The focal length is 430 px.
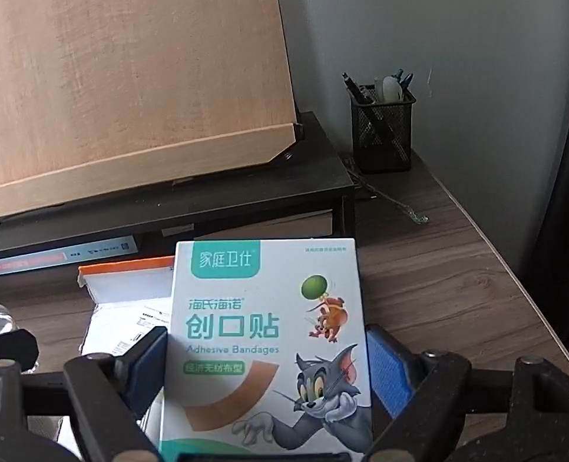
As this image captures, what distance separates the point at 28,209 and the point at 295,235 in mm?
298

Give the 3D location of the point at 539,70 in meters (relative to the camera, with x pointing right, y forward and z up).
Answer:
(0.421, 0.599, 0.260)

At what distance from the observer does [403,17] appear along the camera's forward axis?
534 millimetres

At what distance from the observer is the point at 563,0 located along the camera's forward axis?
53.0 centimetres

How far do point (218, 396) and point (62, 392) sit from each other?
0.05m

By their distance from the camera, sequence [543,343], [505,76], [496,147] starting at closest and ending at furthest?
[543,343] < [505,76] < [496,147]

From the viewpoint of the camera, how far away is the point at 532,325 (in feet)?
1.12

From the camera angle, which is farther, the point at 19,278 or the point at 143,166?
the point at 19,278

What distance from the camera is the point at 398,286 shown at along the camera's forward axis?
15.86 inches

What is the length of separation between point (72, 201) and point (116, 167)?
6.8 centimetres

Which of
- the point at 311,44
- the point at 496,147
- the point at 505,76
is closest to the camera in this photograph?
the point at 311,44

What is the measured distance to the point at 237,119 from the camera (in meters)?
0.44

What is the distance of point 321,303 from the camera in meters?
0.14

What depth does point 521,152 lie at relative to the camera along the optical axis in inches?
26.97

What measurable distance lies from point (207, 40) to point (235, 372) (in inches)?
14.49

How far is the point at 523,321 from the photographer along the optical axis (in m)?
0.35

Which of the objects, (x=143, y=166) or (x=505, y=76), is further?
(x=505, y=76)

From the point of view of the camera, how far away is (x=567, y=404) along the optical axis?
69 mm

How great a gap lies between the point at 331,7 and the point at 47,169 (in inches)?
15.78

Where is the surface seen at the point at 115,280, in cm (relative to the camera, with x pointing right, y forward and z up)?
(-16.4, 40.5, -4.8)

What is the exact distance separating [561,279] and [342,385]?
0.81 m

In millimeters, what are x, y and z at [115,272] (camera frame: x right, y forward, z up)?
(-162, 401, -40)

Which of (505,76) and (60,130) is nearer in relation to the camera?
(60,130)
